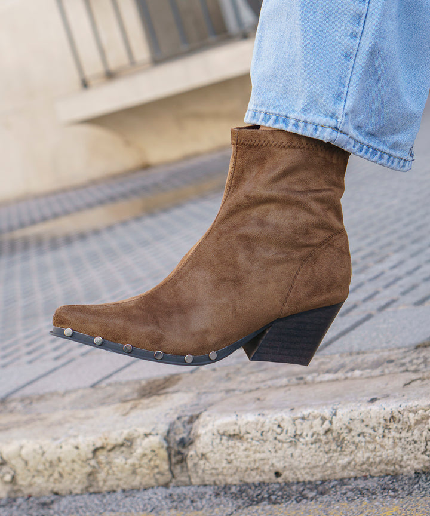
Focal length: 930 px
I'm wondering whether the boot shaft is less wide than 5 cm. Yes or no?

No

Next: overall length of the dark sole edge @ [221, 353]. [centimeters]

24.5

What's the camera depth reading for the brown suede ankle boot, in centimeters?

84.5

